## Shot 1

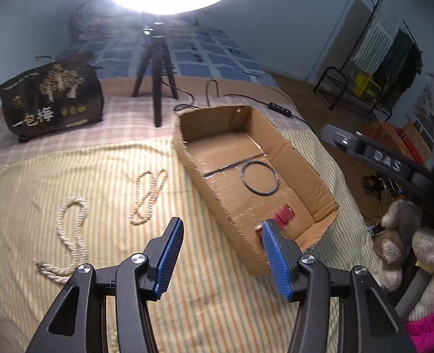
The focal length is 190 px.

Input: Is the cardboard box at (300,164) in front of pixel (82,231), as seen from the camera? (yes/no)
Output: no
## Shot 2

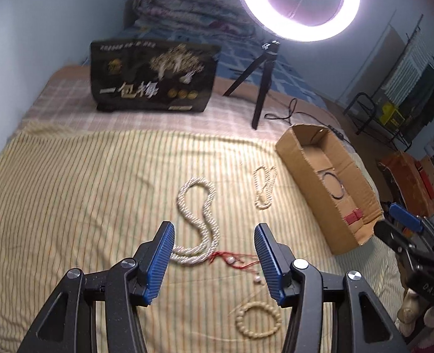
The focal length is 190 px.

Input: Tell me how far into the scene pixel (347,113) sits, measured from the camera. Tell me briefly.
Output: 68.3 in.
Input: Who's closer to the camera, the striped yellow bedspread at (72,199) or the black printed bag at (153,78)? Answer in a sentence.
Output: The striped yellow bedspread is closer to the camera.
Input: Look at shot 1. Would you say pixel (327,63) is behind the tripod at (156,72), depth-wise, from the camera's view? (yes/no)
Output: yes
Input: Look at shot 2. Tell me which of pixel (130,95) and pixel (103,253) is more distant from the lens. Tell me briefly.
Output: Pixel (130,95), I'd say.
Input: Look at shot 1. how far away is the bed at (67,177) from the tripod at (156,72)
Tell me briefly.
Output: Somewhere around 9.5 in.
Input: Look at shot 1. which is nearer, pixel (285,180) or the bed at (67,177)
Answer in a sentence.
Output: The bed at (67,177) is nearer the lens.
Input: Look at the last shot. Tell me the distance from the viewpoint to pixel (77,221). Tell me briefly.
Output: About 7.7 in from the camera.
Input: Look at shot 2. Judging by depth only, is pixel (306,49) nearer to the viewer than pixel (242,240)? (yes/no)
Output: no
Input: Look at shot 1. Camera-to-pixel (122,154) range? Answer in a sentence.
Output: That's 11.3 in.
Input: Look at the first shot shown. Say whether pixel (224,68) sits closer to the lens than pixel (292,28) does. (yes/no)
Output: yes
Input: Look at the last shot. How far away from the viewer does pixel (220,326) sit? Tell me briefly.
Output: Estimated at 7.1 in.
